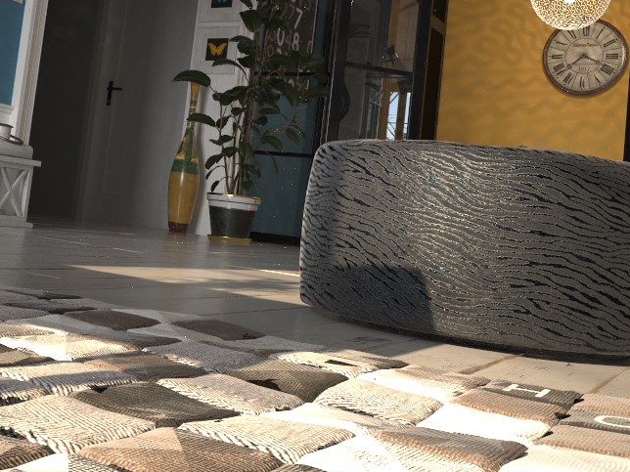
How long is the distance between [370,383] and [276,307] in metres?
0.87

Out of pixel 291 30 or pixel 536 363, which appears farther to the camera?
pixel 291 30

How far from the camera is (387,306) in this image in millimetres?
1491

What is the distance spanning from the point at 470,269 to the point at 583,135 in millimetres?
6815

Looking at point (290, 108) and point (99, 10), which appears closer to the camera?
point (290, 108)

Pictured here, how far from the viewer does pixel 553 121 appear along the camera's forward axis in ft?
26.1

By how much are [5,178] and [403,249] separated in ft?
9.56

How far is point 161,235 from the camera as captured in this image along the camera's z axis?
521cm

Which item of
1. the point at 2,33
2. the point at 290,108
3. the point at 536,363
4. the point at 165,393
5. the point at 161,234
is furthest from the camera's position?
the point at 290,108

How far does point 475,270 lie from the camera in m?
1.43

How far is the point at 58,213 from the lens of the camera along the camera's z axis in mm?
7155

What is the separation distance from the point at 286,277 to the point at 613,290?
1.39 m

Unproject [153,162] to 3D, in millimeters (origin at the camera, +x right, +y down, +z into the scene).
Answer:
(-1306, -588, 6904)

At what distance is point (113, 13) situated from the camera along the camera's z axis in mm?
7132

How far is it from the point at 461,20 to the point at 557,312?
734 centimetres

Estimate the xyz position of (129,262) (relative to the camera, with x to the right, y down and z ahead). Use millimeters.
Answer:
(-546, 78, 2545)

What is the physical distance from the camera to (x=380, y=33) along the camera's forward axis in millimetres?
5569

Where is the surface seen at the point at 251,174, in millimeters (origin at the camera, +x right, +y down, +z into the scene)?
(-457, -445, 6241)

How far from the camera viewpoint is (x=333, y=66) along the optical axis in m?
5.47

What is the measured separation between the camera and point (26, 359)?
31.9 inches

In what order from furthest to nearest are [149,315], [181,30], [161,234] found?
[181,30]
[161,234]
[149,315]

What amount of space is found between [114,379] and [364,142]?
0.89 m

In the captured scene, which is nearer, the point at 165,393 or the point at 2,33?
the point at 165,393
